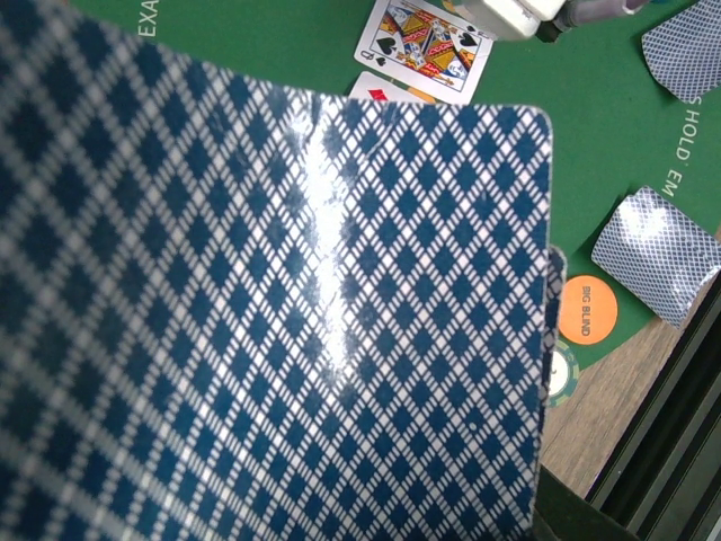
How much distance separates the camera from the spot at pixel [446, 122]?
Roughly 5.1 cm.
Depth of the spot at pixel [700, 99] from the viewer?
I'd say 32.8 cm.
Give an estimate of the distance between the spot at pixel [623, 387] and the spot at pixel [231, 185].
That's roughly 34.5 cm.
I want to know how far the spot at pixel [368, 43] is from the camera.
The camera is 29.4 cm from the spot at pixel [368, 43].
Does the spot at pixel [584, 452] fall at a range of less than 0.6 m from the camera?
yep
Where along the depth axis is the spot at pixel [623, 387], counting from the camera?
Close to 31.5 cm.
